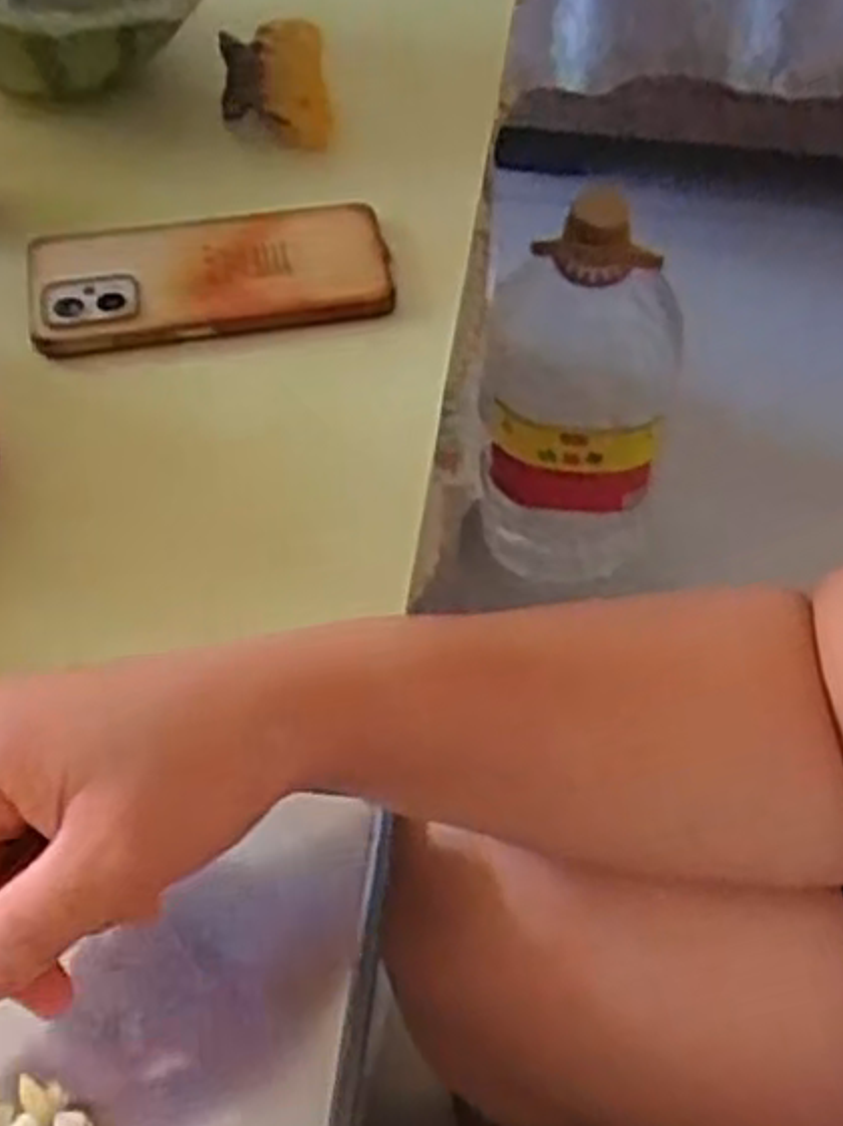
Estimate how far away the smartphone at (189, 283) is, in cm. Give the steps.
Opposite edges: (29, 301), (390, 259)
True span across the view ≈ 16.9 cm
Apparent span = √((390 - 29)² + (301 - 259)²) = 363 px
Focal length ≈ 1250 px
Distance = focal length × true span / apparent span = 1250 × 16.9 / 363 = 58.2 cm
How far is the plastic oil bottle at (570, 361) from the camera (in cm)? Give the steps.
Opposite edges: (605, 184), (553, 588)
True span across the view ≈ 32.5 cm
Apparent span = √((605 - 553)² + (588 - 184)²) = 407 px
Distance = focal length × true span / apparent span = 1250 × 32.5 / 407 = 99.8 cm
